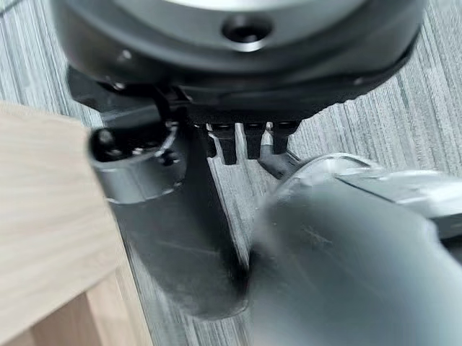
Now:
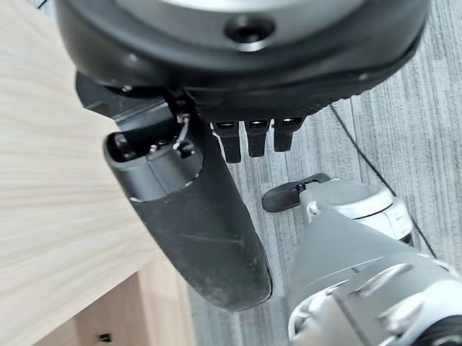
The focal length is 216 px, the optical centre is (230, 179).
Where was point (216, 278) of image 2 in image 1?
on the gripper
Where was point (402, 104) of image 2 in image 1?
hidden
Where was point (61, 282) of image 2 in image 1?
out of view
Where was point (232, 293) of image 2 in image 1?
on the gripper
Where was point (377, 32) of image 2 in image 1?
on the gripper
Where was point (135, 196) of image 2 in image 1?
on the gripper
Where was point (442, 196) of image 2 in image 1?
hidden
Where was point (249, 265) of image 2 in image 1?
on the gripper
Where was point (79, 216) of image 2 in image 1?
out of view
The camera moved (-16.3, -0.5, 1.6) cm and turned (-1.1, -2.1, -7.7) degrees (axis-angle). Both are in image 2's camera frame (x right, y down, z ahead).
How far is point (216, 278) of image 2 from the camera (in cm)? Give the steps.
Match in image 1: it moves with the camera, so can't triangulate
Depth by eye ≈ 8.4 cm
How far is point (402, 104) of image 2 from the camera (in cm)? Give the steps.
Match in image 1: hidden, so can't triangulate
Depth by eye ≈ 54.9 cm
